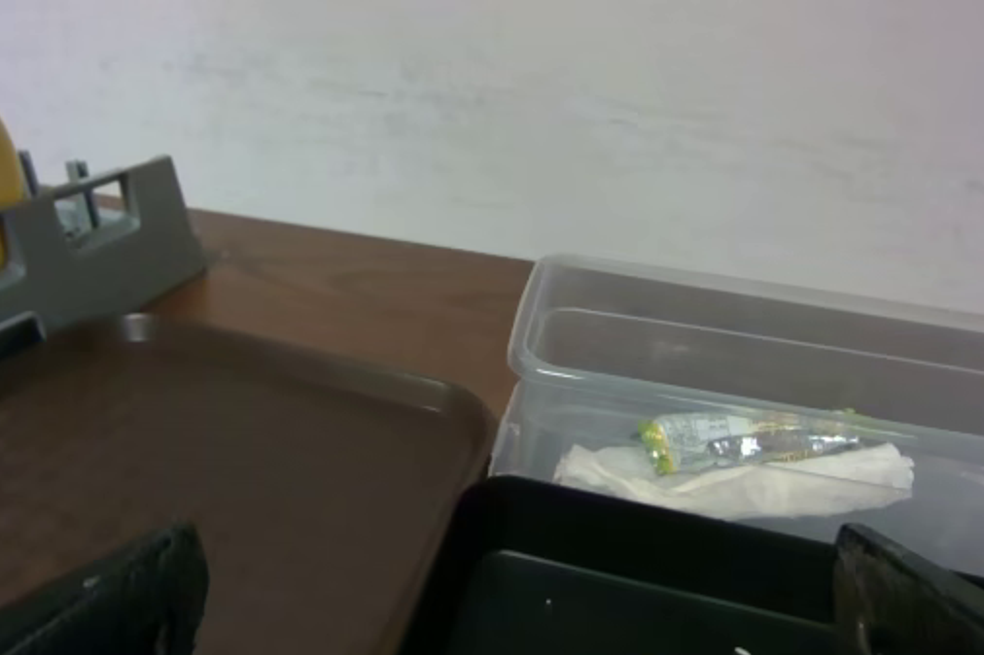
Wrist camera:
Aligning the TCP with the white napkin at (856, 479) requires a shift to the right.
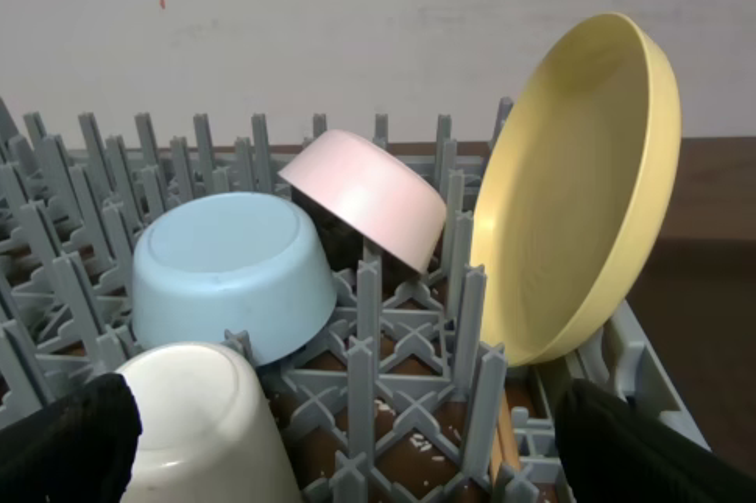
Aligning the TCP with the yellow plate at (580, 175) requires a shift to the right.
